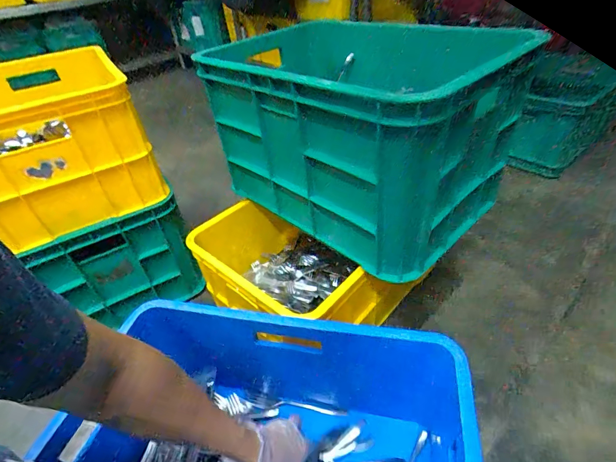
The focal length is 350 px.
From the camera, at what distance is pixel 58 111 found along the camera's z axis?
0.587 m

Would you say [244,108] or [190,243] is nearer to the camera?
[244,108]

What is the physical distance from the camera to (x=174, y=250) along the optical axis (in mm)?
822

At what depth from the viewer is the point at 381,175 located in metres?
0.465

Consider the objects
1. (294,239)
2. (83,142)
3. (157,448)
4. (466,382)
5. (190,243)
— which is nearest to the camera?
(466,382)

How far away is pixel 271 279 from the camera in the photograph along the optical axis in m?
0.839

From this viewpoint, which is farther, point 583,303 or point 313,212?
point 583,303

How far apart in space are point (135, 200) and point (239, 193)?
22.1 cm

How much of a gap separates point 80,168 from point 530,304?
3.165 feet

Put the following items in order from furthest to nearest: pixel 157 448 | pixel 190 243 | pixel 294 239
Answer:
1. pixel 294 239
2. pixel 190 243
3. pixel 157 448

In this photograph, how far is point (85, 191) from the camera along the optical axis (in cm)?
68.3

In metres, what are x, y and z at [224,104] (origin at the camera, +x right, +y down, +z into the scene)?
(-0.159, -0.240, 0.660)

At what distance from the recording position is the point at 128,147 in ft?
2.173

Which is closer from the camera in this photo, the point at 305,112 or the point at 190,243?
the point at 305,112

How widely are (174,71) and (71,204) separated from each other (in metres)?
1.895

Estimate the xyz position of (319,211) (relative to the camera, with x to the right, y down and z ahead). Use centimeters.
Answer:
(2.0, -3.4, 60.3)

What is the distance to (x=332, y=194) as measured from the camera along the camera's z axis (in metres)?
0.558

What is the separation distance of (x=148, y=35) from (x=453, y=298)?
8.385ft

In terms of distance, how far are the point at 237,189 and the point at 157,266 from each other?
0.267m

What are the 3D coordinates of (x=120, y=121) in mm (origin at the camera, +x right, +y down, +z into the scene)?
(-345, -202, 640)

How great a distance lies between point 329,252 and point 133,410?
0.578 m

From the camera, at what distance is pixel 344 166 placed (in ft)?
1.646

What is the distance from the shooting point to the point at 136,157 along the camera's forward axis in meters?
0.683
